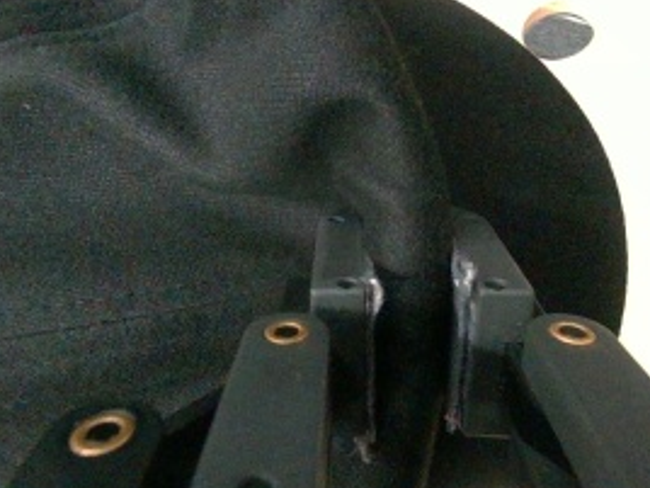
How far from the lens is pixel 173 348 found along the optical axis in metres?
0.139

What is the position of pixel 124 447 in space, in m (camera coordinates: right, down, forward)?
(-0.021, 0.022, 0.058)

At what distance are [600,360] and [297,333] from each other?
40mm

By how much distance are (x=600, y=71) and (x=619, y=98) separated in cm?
2.3

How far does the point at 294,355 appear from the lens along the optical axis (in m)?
0.070

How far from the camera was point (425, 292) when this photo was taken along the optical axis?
0.088m

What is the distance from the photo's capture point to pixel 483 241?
9.2cm

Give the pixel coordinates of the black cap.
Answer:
[134,156]

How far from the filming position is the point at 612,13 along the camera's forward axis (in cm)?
34.7

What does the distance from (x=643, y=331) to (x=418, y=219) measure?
0.912 ft

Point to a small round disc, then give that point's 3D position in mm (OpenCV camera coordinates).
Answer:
(559, 30), at (164, -150, 358)

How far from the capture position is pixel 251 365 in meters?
0.069

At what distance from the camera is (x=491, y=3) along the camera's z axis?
0.380 m

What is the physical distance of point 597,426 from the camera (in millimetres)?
55

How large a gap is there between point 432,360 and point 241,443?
0.043m

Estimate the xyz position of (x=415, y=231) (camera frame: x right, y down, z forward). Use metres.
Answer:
(0.015, -0.002, 0.088)
